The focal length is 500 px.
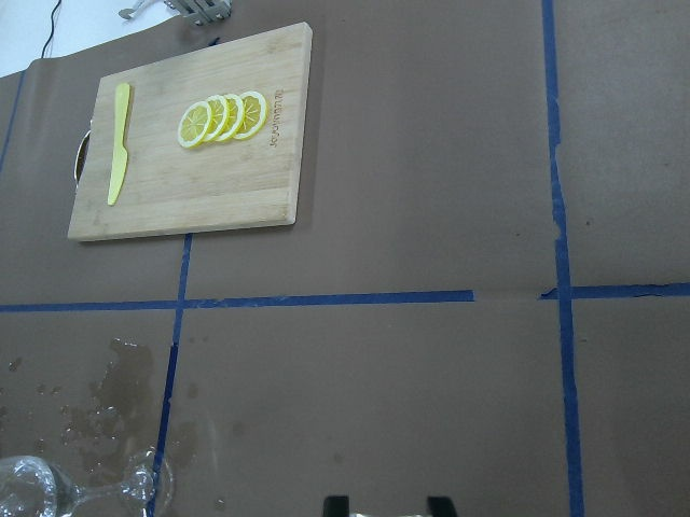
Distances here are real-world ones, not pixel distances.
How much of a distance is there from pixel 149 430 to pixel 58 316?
0.22m

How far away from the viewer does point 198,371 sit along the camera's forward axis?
52.4cm

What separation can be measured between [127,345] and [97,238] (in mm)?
146

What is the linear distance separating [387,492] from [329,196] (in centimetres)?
28.3

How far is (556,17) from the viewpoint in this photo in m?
0.46

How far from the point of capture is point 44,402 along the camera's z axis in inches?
23.83

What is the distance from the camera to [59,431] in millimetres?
582

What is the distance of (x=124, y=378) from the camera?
562mm

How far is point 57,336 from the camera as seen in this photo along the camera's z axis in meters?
0.62

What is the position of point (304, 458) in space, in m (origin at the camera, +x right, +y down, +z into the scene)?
(-0.038, 0.183, 0.454)

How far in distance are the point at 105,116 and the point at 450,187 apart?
48.8 centimetres

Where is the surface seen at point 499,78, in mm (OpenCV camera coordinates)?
(145, -170, 472)

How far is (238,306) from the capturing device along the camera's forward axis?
20.67 inches

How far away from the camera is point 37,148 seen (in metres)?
0.75

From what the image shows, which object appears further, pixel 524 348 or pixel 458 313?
pixel 458 313

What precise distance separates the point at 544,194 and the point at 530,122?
0.07 meters

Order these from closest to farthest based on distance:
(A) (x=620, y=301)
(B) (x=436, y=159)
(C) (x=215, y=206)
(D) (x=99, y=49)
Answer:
1. (A) (x=620, y=301)
2. (B) (x=436, y=159)
3. (C) (x=215, y=206)
4. (D) (x=99, y=49)

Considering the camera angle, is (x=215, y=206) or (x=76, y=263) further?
(x=76, y=263)

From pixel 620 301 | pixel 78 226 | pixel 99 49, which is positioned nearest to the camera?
pixel 620 301

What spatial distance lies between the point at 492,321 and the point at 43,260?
0.59 meters

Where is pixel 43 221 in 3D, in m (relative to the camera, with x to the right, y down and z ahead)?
(-0.424, -0.050, 0.697)

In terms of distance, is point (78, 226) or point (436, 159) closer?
point (436, 159)

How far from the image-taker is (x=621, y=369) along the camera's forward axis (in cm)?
37.1
